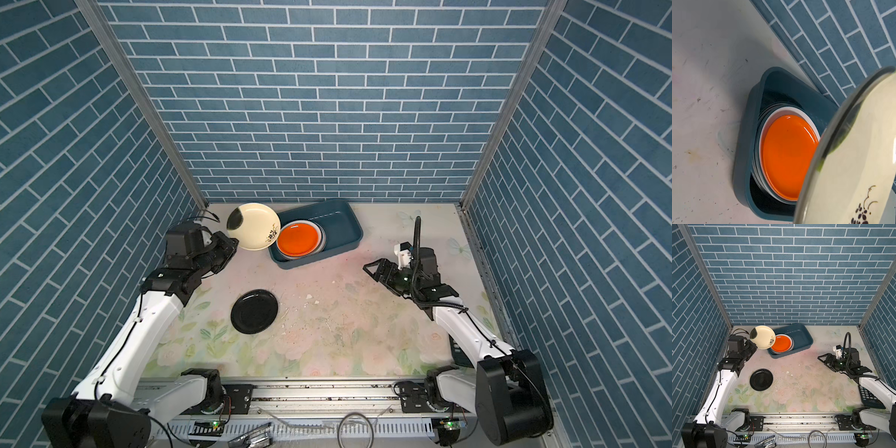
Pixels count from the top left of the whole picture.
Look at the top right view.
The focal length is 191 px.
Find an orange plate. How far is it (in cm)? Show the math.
Location: (787, 157)
Endpoints: (770, 188), (798, 115)
Apparent size = sqrt((798 - 770)**2 + (188 - 115)**2) = 78 px
Physical size ~ 14.5 cm
Distance from the camera = focal length * physical size / apparent size = 191 * 14.5 / 78 = 35.5 cm
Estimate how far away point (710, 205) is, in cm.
30.1
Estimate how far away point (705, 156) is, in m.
0.309
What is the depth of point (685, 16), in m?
0.327
